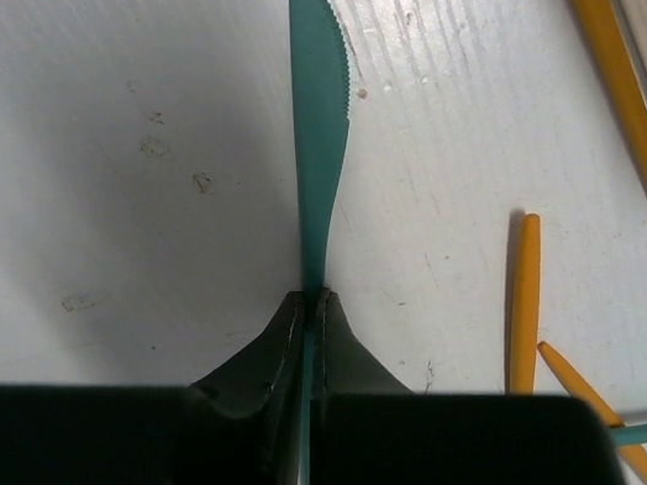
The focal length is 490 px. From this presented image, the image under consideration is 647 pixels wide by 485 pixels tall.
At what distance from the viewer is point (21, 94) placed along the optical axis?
0.115 meters

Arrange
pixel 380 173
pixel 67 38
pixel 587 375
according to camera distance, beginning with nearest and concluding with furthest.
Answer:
pixel 67 38, pixel 380 173, pixel 587 375

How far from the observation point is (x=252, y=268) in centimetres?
14.1

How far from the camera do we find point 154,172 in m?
0.126

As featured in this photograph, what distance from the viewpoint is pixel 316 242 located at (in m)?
0.140

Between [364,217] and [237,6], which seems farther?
[364,217]

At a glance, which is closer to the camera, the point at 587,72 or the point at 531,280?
the point at 587,72

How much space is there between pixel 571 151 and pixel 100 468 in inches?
5.50

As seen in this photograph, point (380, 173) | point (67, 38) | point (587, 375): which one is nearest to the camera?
point (67, 38)

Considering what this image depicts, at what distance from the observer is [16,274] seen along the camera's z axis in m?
0.135

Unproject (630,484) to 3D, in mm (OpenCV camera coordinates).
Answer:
(135, 107, 207)

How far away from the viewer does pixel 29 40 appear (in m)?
0.110

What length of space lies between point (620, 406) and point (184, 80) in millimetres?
194

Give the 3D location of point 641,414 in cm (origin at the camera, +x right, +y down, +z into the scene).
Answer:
(12.7, 6.9, 18.8)

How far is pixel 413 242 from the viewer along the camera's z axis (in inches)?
5.63

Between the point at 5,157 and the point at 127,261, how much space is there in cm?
3.9

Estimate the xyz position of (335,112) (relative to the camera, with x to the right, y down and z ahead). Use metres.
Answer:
(0.003, -0.033, 0.123)

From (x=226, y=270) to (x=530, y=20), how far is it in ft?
0.341

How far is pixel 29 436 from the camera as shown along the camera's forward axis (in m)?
0.032

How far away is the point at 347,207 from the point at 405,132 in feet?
0.085

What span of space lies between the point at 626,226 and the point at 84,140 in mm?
157

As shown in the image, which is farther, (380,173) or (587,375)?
(587,375)

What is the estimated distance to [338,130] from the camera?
0.411 ft
